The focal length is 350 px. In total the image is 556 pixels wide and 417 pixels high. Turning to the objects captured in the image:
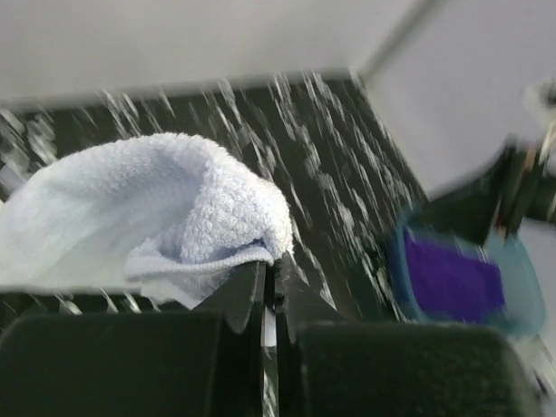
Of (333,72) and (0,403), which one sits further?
(333,72)

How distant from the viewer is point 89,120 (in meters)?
0.56

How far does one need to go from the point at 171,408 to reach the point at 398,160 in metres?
0.88

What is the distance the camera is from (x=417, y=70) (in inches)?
33.58

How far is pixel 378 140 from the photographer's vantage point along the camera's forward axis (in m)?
0.84

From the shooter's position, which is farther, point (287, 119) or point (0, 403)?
point (287, 119)

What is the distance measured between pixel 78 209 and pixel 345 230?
576 millimetres

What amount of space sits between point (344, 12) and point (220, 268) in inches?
30.10

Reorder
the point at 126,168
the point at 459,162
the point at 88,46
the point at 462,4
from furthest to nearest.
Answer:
1. the point at 459,162
2. the point at 462,4
3. the point at 88,46
4. the point at 126,168

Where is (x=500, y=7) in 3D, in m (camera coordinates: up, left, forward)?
(0.392, -0.433, 0.687)

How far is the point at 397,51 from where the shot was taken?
87.8 cm

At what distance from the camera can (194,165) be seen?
5.36 inches

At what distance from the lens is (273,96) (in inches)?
29.71

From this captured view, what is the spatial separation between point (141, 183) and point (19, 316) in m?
0.40

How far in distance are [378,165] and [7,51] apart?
69.0 cm

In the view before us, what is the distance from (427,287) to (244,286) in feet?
2.22

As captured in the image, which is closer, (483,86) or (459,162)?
(483,86)

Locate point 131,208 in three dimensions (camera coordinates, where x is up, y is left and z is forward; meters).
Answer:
(0.000, 0.065, 0.155)

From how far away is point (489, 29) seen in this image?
713mm

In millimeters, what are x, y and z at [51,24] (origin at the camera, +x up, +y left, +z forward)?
(245, 302, 466)

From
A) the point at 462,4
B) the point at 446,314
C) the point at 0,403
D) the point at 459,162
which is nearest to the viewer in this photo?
the point at 0,403

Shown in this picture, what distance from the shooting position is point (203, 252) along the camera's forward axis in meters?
0.12

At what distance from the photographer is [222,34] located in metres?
0.63
